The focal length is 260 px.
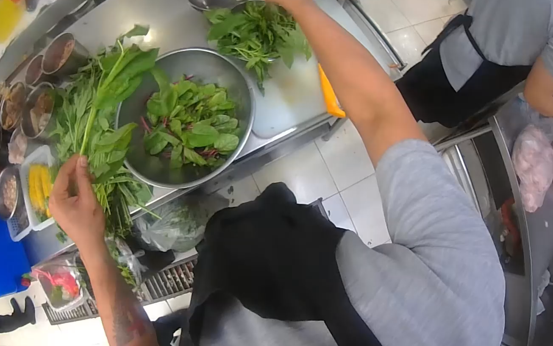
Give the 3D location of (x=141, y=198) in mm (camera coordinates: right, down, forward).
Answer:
(-332, 66, 577)

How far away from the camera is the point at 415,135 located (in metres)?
0.29

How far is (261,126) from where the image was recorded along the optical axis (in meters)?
0.58

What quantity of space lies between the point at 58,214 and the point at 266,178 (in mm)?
1277

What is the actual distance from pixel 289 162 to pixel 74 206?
1310 mm

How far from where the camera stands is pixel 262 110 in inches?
23.40

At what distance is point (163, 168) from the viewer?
23.80 inches

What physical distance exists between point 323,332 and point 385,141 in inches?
8.54

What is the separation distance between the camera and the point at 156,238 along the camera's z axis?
0.95m

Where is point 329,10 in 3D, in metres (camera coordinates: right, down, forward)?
(0.175, -0.489, 0.666)

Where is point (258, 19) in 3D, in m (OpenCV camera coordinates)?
(-0.034, -0.346, 0.514)

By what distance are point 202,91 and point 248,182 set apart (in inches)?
36.63

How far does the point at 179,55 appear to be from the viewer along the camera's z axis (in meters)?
0.54

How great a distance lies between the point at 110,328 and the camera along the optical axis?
0.30 metres

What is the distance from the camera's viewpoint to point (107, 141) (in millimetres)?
319

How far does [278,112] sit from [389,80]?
12.51 inches

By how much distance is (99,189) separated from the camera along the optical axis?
52.0 cm
